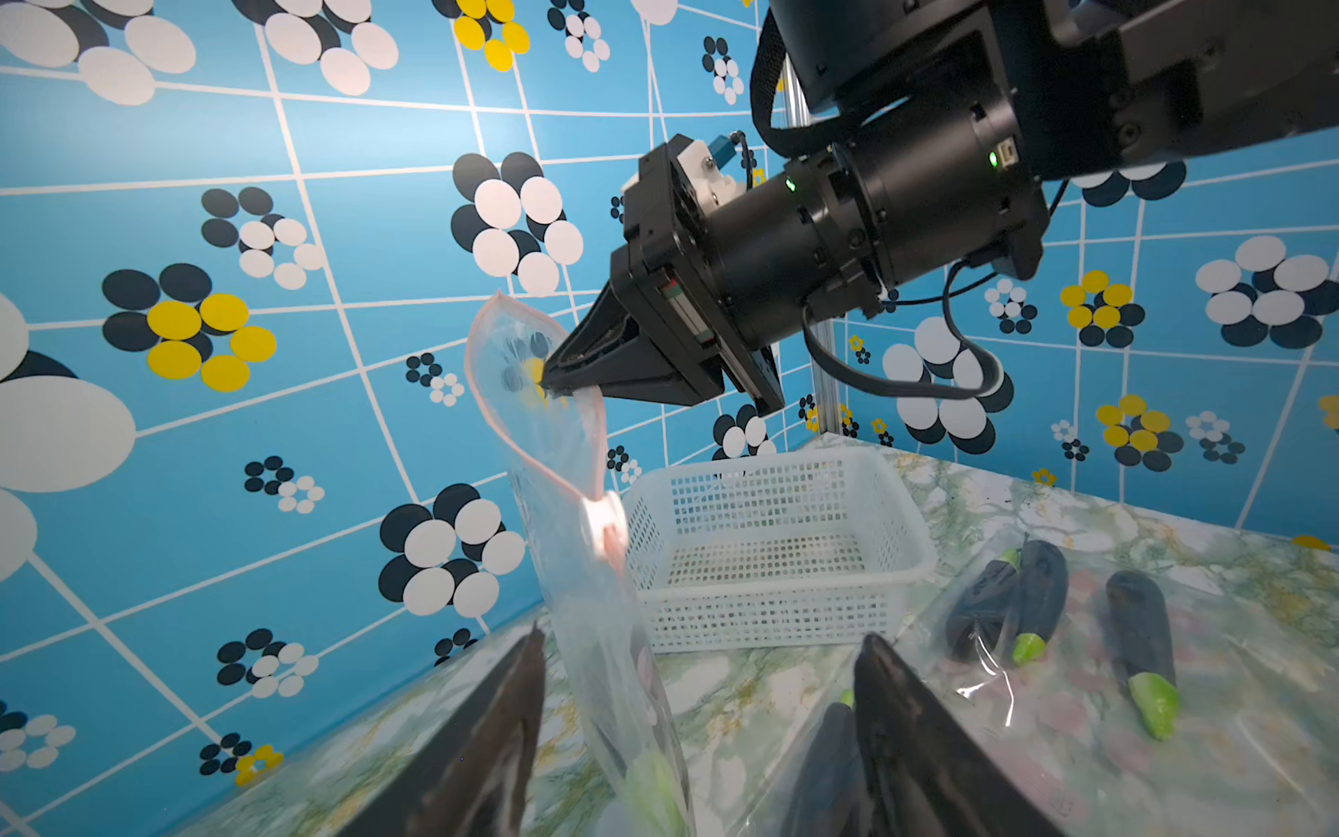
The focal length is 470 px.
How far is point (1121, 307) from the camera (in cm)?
62.0
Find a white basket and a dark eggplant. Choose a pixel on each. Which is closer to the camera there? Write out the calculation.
White basket: pixel (778, 550), depth ≈ 65.5 cm
Dark eggplant: pixel (978, 614), depth ≈ 45.9 cm
Compare the depths: 45.9 < 65.5
Answer: dark eggplant
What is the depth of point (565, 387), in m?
0.215
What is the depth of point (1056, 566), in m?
0.492
